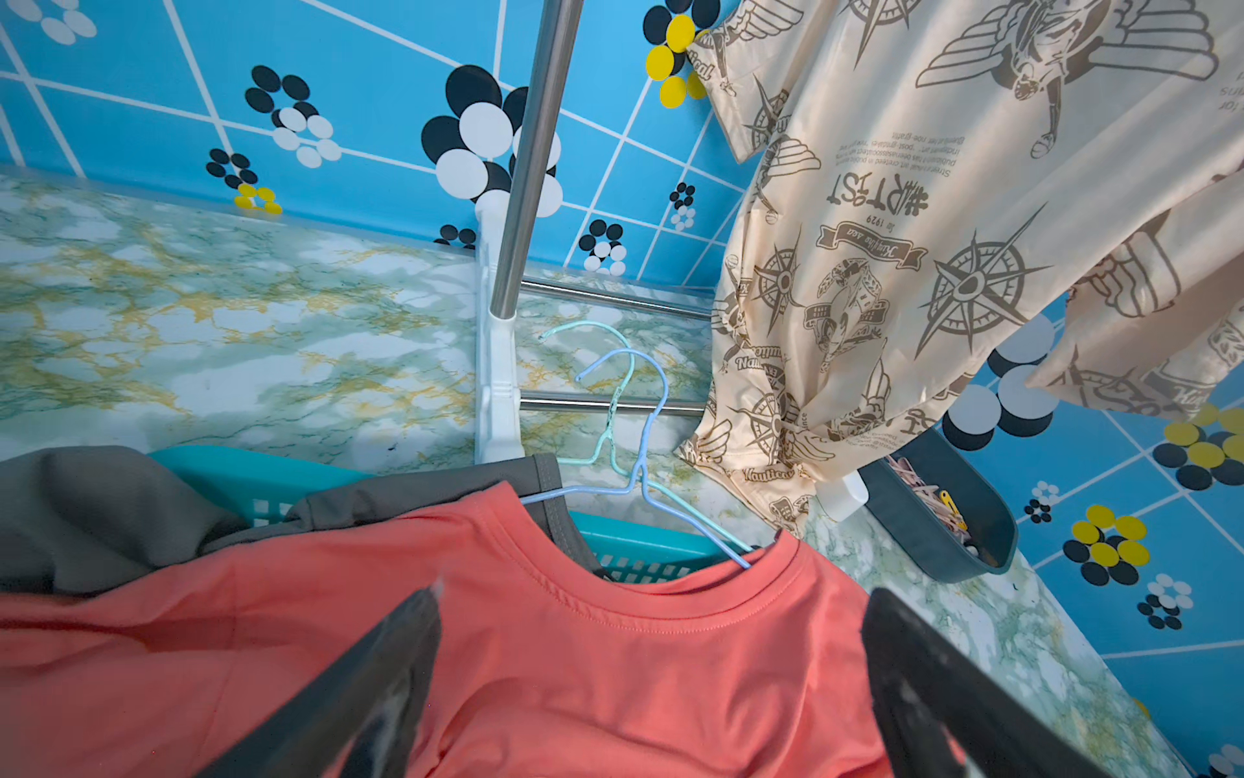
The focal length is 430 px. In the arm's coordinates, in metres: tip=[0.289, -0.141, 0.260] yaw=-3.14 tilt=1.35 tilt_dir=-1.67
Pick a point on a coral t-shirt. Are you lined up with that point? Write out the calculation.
Coral t-shirt: pixel (606, 641)
Going straight down, the gripper lands at: (501, 748)
Error right in the image: about 0.046 m
Error up in the image: about 0.046 m
Image right, in the arm's axes = (cos(yaw), sin(yaw)) = (cos(-3.14), sin(-3.14)) = (-1.000, -0.002)
Image up, in the arm's axes = (-sin(yaw), cos(yaw)) = (0.002, -1.000)
Move = error right * image right + error up * image up = 0.046 * (-1.000, -0.002) + 0.046 * (0.002, -1.000) = (-0.046, -0.046) m
New position = tip + move = (0.289, -0.141) + (-0.046, -0.046) = (0.243, -0.187) m
Distance to move = sqrt((-0.046)^2 + (-0.046)^2) = 0.065 m
Lined up (within 0.02 m)? 0.065 >= 0.02, so no
